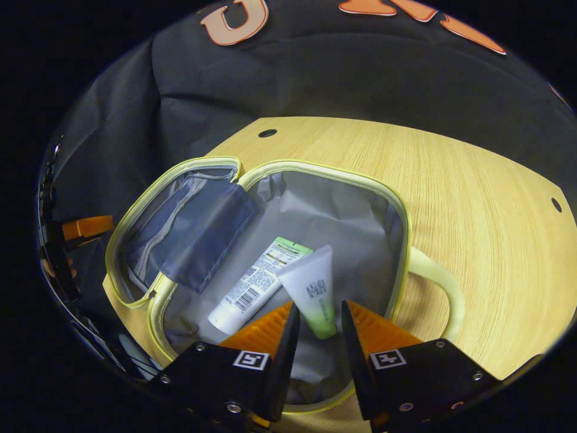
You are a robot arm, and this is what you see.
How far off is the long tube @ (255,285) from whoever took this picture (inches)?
7.3
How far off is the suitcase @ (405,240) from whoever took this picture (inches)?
5.5
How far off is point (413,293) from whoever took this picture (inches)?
6.5
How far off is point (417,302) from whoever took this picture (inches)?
6.2
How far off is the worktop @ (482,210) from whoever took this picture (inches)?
7.5
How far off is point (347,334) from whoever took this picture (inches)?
3.6
